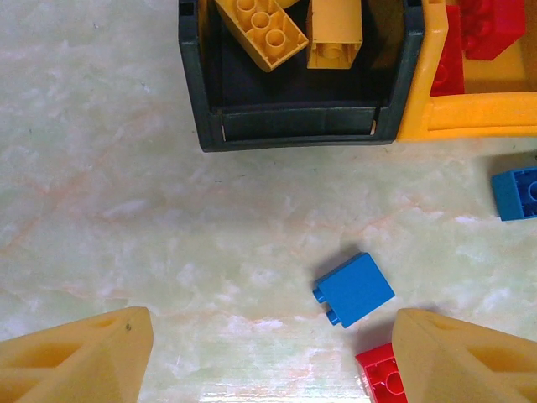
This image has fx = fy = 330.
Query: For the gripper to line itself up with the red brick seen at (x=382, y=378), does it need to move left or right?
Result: right
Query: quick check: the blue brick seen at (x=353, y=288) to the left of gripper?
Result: no
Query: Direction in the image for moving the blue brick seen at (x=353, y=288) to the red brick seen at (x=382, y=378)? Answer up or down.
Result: down
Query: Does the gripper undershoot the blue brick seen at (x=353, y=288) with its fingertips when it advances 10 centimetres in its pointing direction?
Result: no
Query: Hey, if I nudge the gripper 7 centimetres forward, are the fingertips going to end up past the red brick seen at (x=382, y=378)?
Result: yes
